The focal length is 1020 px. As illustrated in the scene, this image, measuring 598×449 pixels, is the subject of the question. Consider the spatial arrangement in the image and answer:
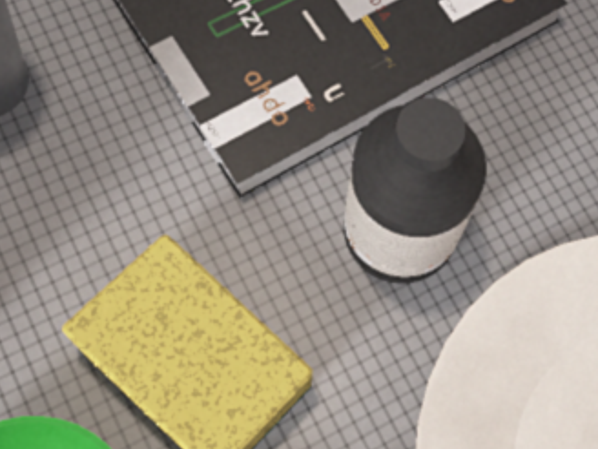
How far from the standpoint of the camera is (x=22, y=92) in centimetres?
58.1

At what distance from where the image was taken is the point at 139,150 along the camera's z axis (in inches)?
22.68

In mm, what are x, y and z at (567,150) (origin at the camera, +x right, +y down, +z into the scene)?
(156, -43, 578)

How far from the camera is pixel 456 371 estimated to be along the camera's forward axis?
52.1 centimetres

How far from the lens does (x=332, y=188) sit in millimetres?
569

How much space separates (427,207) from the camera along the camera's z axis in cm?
45.6

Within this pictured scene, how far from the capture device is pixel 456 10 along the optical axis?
58.2 cm

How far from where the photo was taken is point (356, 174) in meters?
0.47

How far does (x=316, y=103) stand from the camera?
562 millimetres

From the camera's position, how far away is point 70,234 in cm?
56.1
